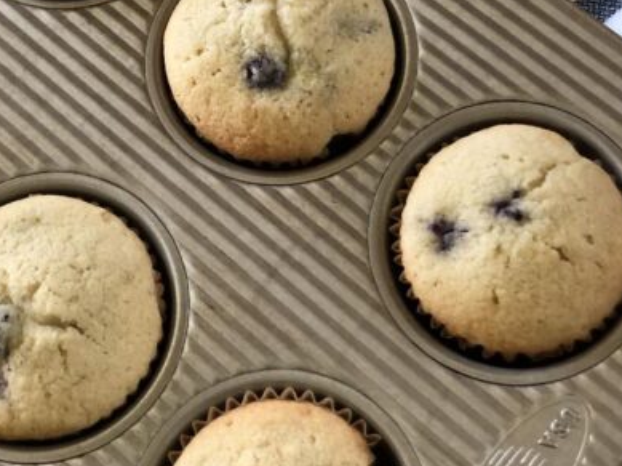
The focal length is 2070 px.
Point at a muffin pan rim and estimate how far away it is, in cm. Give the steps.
Pixel: (315, 165)
Edges: (149, 98), (414, 37)
Span in the image = √((414 − 149)² + (98 − 37)²) = 272 px
Physical span ≈ 7.2 cm
Distance = focal length × physical span / span in the image = 2070 × 7.2 / 272 = 54.8 cm
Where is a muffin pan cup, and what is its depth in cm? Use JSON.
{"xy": [467, 351], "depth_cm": 52.5}
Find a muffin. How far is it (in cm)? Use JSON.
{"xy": [40, 319], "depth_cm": 51.9}
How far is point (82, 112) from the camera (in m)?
0.539
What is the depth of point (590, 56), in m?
0.542
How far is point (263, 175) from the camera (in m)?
0.535
